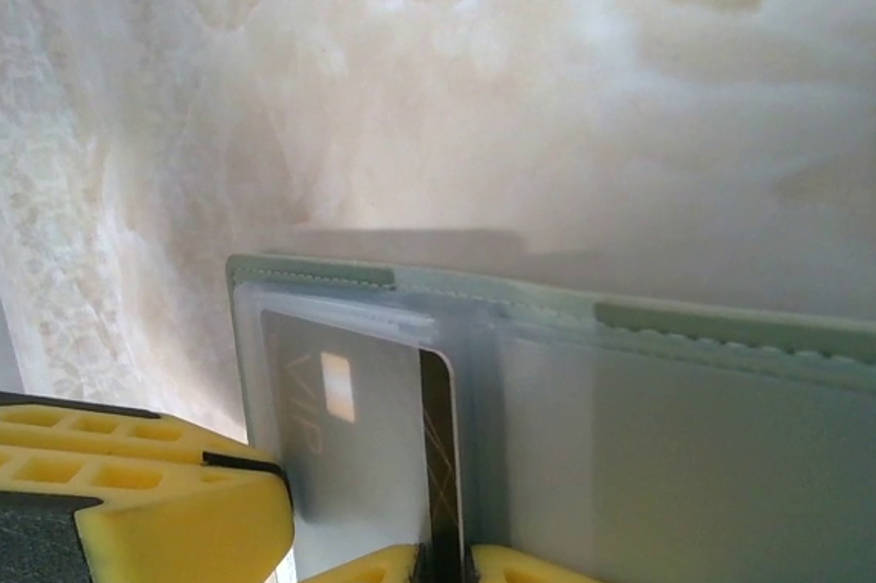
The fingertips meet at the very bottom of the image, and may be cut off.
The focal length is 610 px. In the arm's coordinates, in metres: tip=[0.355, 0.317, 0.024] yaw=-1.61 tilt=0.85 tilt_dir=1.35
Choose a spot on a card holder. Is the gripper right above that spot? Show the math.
Card holder: at (717, 462)
Spot straight below the gripper: (447, 573)
Gap right in the picture ≈ 0.034 m
Gap up in the picture ≈ 0.029 m
Picture right, in the arm's axes = (cos(yaw), sin(yaw)) = (cos(-1.61), sin(-1.61)) = (-0.039, -0.999)
Picture up, in the arm's axes = (-sin(yaw), cos(yaw)) = (0.999, -0.039)
Move = gap right × picture right + gap up × picture up = 0.034 × (-0.039, -0.999) + 0.029 × (0.999, -0.039) = (0.028, -0.035) m
Target = tip + move = (0.355, 0.317) + (0.028, -0.035) = (0.383, 0.282) m
Length of the move = √(0.028² + (-0.035)²) = 0.045 m
Lined up (within 0.02 m)? 0.045 ≥ 0.02, so no
